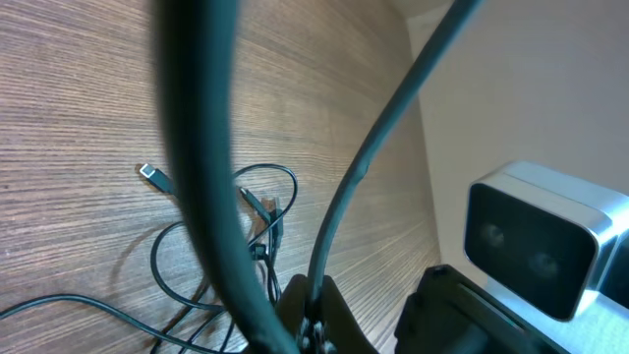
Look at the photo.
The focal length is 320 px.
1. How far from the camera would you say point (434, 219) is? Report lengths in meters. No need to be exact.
0.80 m.
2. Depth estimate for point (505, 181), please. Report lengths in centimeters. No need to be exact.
11 cm.
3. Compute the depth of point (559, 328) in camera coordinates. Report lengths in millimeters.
134 mm.
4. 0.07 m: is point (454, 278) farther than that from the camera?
Yes.
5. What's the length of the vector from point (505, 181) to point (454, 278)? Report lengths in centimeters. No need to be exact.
6 cm.
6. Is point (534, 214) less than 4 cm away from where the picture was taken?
No.
